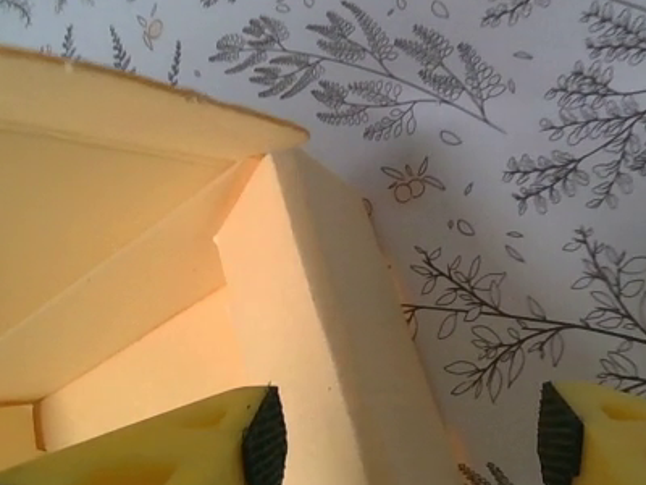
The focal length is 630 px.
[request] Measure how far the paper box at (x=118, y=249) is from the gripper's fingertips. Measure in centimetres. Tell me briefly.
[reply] approx 8.4 centimetres
